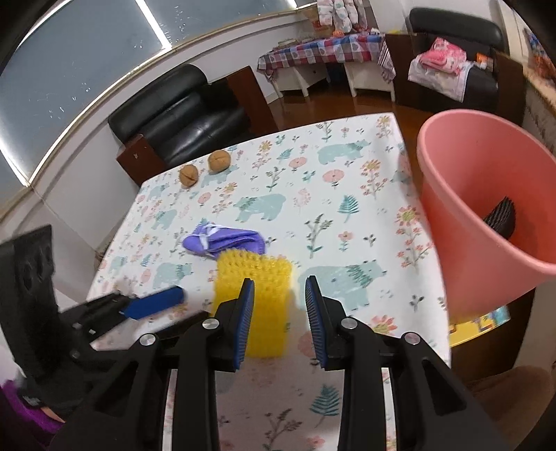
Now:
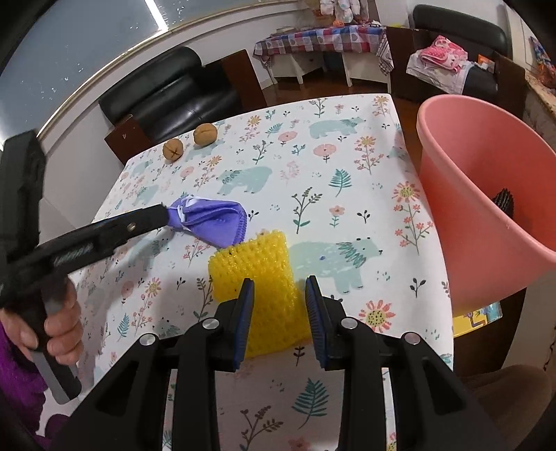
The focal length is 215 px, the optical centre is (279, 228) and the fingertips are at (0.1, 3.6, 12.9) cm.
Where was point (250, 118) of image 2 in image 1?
[261, 143]
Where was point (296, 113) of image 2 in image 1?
[305, 138]
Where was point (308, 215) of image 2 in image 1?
[320, 241]
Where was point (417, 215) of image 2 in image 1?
[417, 238]
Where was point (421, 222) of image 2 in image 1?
[421, 244]
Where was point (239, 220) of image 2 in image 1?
[258, 248]
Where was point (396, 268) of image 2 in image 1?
[398, 286]
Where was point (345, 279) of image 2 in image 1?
[353, 298]
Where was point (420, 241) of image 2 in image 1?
[420, 262]
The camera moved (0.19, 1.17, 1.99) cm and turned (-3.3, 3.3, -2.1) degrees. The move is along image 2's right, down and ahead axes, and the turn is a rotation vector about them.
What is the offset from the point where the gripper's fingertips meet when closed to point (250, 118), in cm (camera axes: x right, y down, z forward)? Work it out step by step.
Same point in image 1: (261, 143)
Lens distortion: too large to triangulate
Depth: about 28.2 cm
Right of the camera: about -4.2 cm
Down from the camera: about -16.1 cm
From the fingertips = (right, down, depth) - fingertips = (-4.2, -16.1, 28.2) - (0.1, 3.6, 12.9) = (-4.3, -19.7, 15.3) cm
Would the fingertips close on that exact spot? no
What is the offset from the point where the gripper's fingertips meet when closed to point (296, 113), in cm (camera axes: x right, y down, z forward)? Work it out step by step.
Same point in image 1: (305, 138)
Lens distortion: too large to triangulate
Depth: about 25.5 cm
Right of the camera: about 2.3 cm
Down from the camera: about -15.3 cm
From the fingertips = (right, down, depth) - fingertips = (2.3, -15.3, 25.5) - (0.1, 3.6, 12.9) = (2.2, -18.9, 12.6) cm
Would the fingertips close on that exact spot? no
